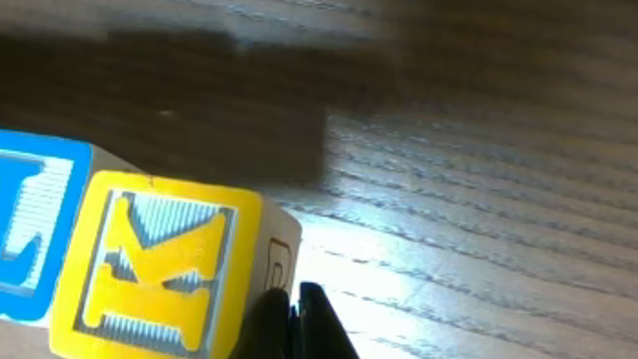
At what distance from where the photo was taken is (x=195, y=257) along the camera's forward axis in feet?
0.282

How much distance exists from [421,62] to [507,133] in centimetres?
2.2

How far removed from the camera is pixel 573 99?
11.7 centimetres

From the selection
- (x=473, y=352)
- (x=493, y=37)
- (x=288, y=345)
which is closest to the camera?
(x=288, y=345)

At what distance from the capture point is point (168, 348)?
0.277 feet

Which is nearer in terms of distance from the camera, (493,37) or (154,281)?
(154,281)

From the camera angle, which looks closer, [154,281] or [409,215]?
[154,281]

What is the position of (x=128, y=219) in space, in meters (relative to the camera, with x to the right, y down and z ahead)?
(-0.029, 0.006, 0.089)

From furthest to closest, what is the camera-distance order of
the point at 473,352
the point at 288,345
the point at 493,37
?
the point at 473,352 → the point at 493,37 → the point at 288,345

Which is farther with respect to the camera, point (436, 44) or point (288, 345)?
point (436, 44)

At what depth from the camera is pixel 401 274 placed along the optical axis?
0.135 metres

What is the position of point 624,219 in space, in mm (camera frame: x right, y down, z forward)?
(61, 8, 124)

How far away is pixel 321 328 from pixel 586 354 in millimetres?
80

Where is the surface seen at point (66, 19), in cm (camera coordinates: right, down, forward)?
(-5.7, -3.6, 12.7)

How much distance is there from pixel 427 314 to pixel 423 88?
0.052 metres

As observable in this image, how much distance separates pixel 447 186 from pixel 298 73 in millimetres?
39

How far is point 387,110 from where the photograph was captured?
0.404 feet

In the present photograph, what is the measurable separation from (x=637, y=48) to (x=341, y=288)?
0.078 metres

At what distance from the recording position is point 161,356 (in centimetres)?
8.4

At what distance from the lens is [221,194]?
88 millimetres

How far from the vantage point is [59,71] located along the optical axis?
0.131m

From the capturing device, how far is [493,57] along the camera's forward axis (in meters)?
0.117
